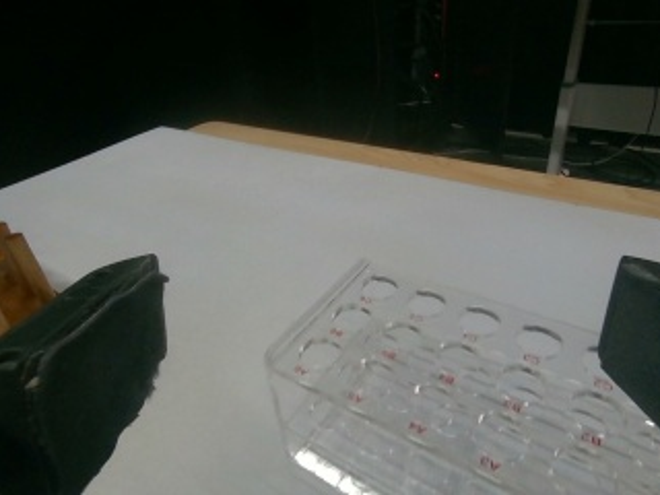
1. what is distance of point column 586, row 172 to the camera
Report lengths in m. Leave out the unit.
1.75
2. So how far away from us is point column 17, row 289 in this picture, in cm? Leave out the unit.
31
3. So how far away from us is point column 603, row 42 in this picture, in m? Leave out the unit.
1.55
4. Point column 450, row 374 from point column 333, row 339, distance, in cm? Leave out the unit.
5
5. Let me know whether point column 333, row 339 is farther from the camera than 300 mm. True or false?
false
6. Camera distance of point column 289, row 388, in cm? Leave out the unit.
18
